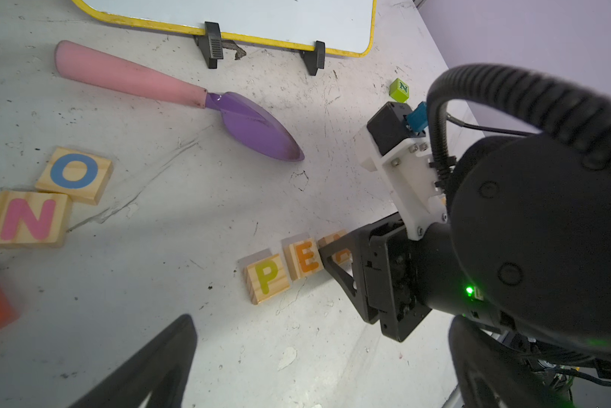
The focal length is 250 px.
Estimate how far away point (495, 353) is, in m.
0.074
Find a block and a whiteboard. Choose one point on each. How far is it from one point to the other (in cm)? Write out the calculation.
Block: at (78, 173), depth ≈ 17.0 cm
Whiteboard: at (285, 5), depth ≈ 29.7 cm
Offset across the image ≈ 22.5 cm
Depth offset = 29.7 − 17.0 = 12.7 cm
Straight-line distance = √(offset across the image² + depth offset²) = √(22.5² + 12.7²) = 25.8 cm
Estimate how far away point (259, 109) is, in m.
0.271
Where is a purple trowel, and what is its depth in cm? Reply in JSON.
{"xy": [85, 65], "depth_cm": 19.0}
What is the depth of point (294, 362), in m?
0.212
